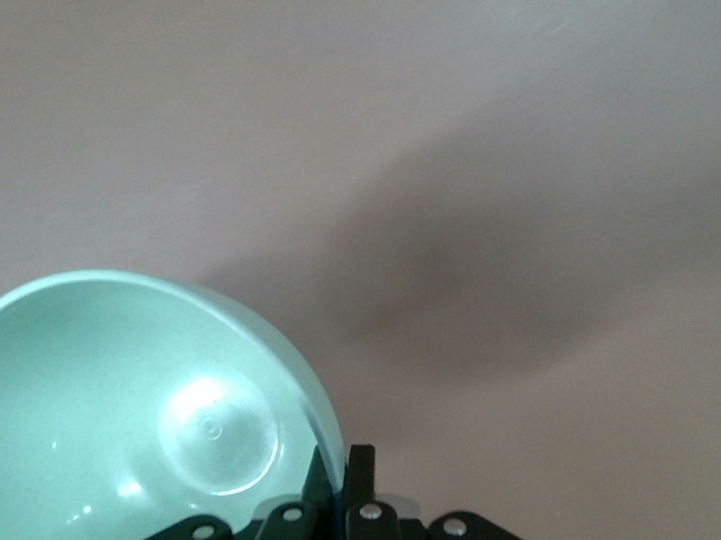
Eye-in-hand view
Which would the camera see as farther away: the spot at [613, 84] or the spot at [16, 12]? the spot at [16, 12]
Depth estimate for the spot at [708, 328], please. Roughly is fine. 26 cm
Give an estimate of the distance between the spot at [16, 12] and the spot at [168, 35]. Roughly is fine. 8 cm
